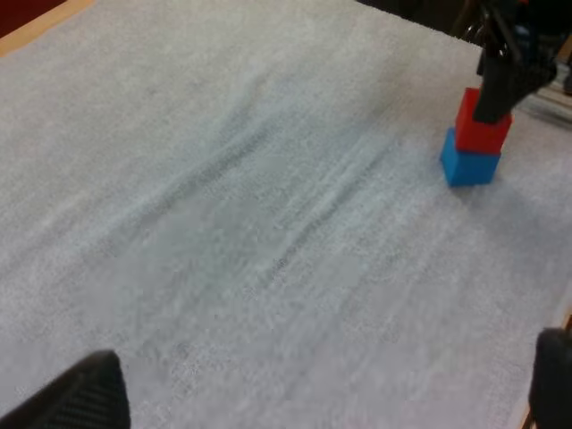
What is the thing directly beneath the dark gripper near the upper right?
A red block
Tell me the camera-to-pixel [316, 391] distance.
It's roughly 381 mm from the lens.
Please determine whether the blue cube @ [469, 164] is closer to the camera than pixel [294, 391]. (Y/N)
N
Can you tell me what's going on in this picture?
A dark gripper at the upper right is at a red block resting on a blue block, on a surface covered with pale, slightly wrinkled cloth.
